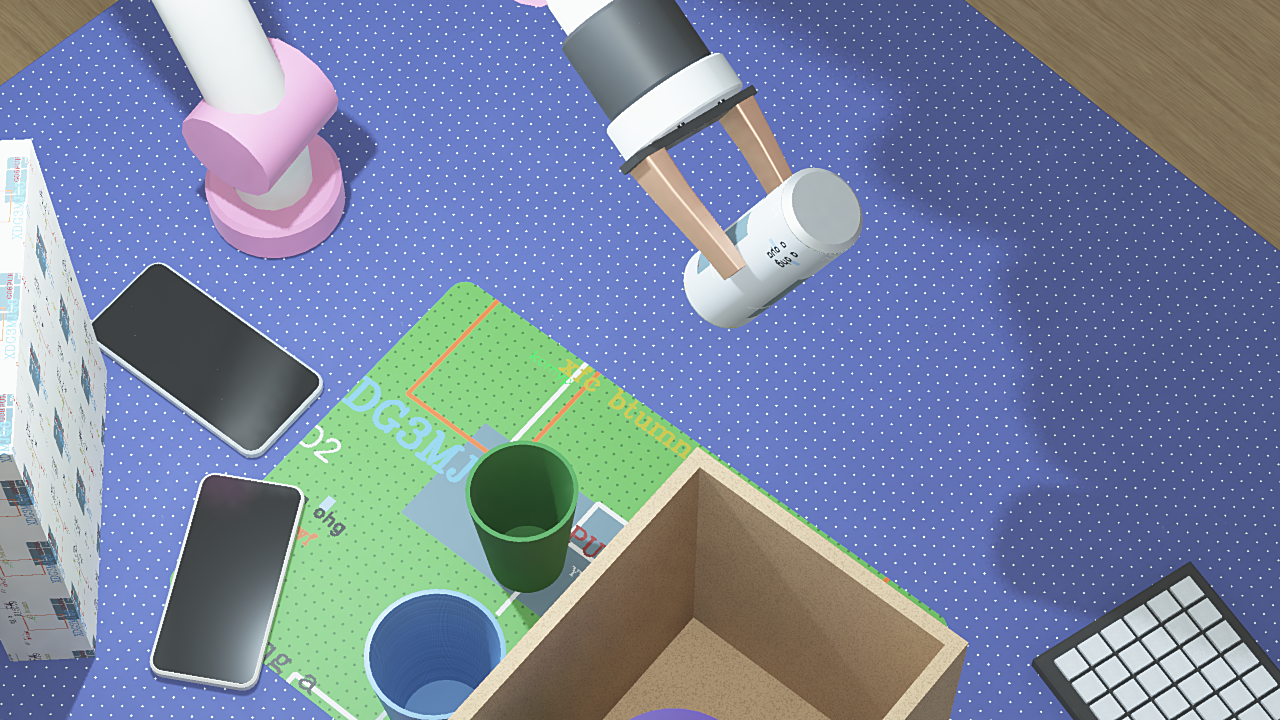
Question: How far back from the lens is the box at x=46, y=428, in m? Use a full sentence.
Answer: Relative to the camera, the box at x=46, y=428 sits at a depth of 1.75 metres.

Question: How far back from the lens is the cup at x=431, y=653, in m? Use a full sentence.
Answer: Relative to the camera, the cup at x=431, y=653 sits at a depth of 1.85 metres.

Question: How far back from the lens is the phone at x=206, y=360, in m? Use a full sentence.
Answer: Relative to the camera, the phone at x=206, y=360 sits at a depth of 1.99 metres.

Question: How far back from the lens is point x=647, y=50, in m? Use a full sentence.
Answer: Relative to the camera, point x=647, y=50 sits at a depth of 1.68 metres.

